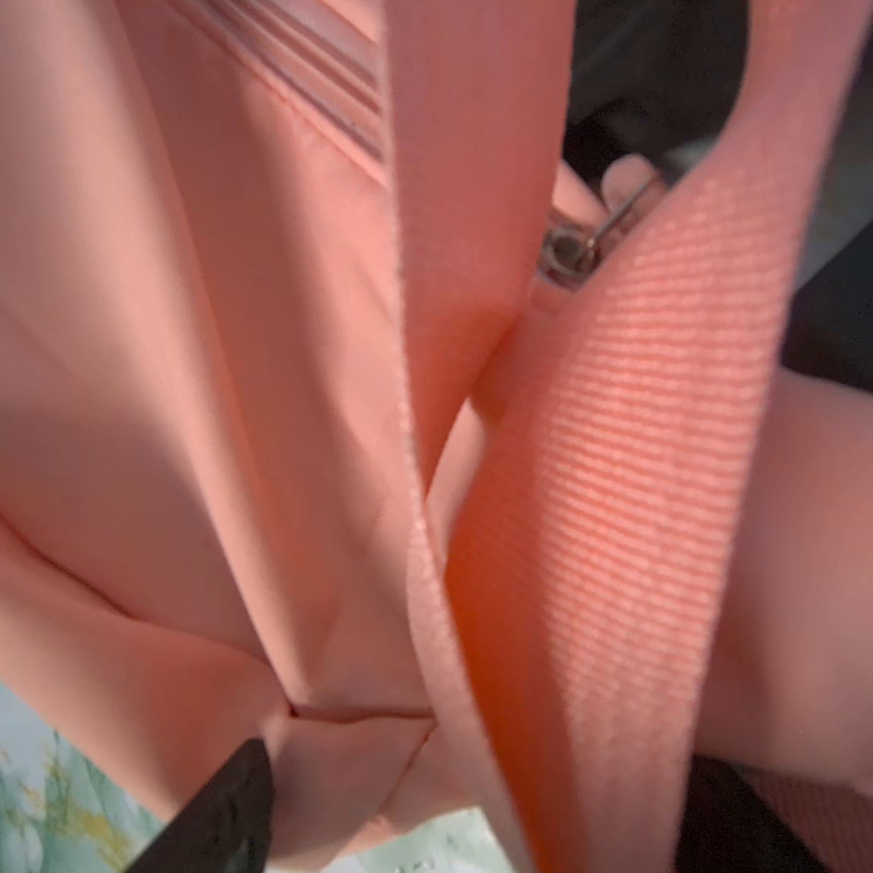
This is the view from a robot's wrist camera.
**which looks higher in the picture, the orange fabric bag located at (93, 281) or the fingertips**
The orange fabric bag located at (93, 281) is higher in the picture.

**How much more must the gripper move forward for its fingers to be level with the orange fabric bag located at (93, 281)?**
5.9 cm forward.

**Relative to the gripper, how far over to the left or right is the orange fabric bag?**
I'd say 8.1 cm to the left.

